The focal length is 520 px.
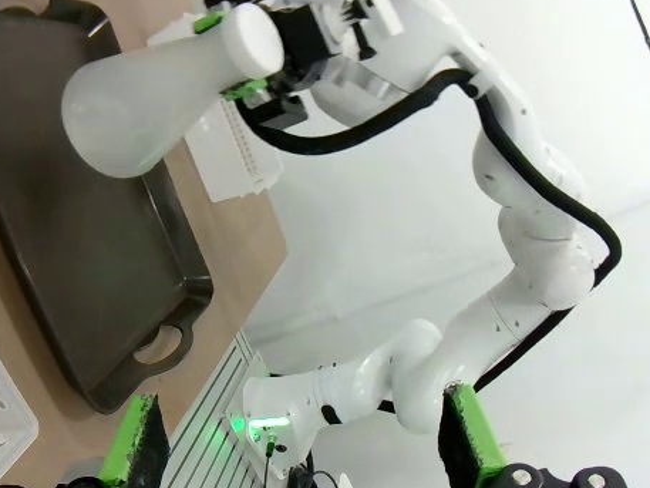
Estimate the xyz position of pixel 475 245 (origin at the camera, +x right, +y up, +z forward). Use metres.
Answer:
(0.500, -0.004, 1.662)

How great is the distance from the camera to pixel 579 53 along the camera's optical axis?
4.571ft

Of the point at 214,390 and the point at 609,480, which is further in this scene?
the point at 214,390

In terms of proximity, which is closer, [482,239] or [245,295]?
[245,295]

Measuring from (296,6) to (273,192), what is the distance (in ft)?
4.08

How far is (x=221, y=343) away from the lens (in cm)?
65.4

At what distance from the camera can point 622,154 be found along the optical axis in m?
1.48

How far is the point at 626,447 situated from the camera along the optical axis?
5.926 ft

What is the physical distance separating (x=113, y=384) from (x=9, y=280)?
0.13m

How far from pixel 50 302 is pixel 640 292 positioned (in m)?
1.84

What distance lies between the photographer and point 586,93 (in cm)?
143.4

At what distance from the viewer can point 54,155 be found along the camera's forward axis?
435 millimetres

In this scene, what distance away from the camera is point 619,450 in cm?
181.4

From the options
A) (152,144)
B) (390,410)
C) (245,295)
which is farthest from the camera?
(390,410)

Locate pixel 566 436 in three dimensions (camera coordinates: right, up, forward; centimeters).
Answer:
(97.8, -75.8, 181.5)

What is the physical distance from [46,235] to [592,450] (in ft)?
7.06

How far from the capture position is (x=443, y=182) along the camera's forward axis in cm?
160.8

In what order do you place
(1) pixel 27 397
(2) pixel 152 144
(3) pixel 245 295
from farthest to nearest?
1. (3) pixel 245 295
2. (2) pixel 152 144
3. (1) pixel 27 397

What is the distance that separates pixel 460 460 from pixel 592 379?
1944 millimetres

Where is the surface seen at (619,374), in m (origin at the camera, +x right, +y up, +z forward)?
(1.136, -0.493, 1.717)

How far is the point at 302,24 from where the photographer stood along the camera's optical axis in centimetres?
42.6

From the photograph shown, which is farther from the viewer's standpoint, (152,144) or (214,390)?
(214,390)

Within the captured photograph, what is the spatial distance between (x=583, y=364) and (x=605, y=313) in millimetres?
213
